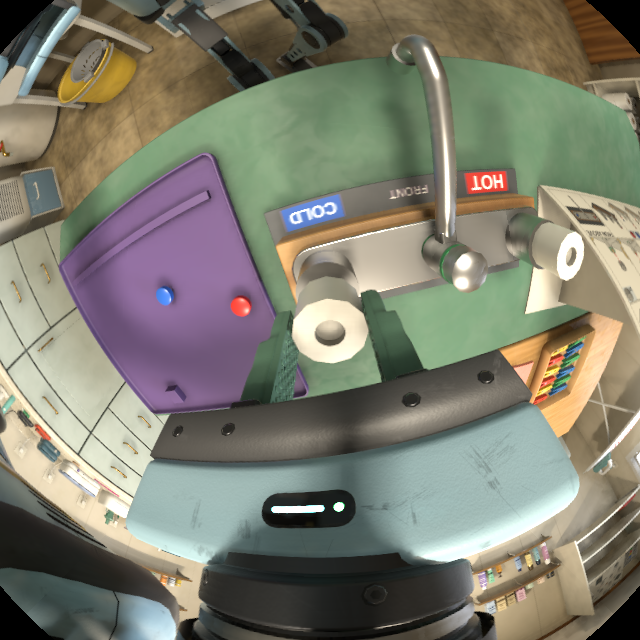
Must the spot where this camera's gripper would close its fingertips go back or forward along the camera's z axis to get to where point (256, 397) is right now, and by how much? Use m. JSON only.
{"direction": "back", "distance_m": 0.062}

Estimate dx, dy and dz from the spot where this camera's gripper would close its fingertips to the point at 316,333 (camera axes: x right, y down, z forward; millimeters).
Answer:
(-8, 11, -10)

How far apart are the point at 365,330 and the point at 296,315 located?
0.038 m

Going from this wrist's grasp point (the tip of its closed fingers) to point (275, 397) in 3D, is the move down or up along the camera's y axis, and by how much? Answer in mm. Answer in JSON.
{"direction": "down", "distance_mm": 34}

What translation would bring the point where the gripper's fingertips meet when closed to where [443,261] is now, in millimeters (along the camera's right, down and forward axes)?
(83, -39, 9)

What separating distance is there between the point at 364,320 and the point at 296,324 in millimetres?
36

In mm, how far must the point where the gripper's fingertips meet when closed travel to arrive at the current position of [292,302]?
148

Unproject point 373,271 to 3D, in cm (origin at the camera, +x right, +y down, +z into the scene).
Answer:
(4.6, -4.2, 21.0)

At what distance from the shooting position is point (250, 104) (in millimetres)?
180

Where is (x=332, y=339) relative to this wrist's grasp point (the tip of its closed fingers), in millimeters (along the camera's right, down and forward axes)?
(2, 14, -8)

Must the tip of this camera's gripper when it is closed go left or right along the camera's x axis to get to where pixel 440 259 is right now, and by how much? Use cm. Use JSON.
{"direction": "right", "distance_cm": 8.2}

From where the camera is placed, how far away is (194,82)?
636 millimetres

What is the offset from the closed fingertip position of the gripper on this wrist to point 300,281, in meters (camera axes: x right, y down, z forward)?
(-0.020, -0.024, 0.025)

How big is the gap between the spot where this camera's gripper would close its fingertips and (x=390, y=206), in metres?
0.153

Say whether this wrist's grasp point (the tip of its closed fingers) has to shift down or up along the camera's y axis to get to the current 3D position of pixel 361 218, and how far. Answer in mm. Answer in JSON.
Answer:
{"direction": "up", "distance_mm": 92}

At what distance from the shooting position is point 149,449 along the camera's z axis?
4.076 ft

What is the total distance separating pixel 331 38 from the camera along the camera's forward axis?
32.3 centimetres

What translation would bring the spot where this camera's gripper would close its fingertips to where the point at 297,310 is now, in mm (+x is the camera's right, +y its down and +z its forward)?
(-18, -2, -16)

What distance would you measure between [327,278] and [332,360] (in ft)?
0.160

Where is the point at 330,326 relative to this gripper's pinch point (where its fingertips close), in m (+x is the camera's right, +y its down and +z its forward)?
(0.000, 0.007, -0.013)
